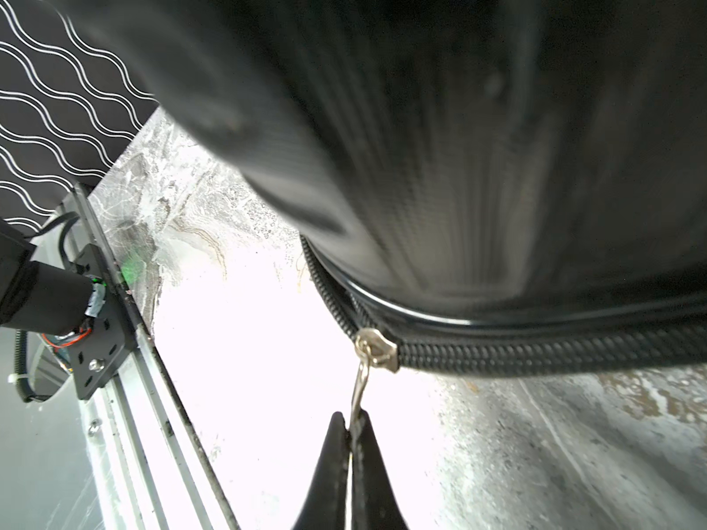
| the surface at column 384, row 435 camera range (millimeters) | 171 |
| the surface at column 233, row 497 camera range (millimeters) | 197 |
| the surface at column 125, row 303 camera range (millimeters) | 328 |
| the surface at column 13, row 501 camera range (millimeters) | 284 |
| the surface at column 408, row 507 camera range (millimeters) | 154 |
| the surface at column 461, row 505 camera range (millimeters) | 145 |
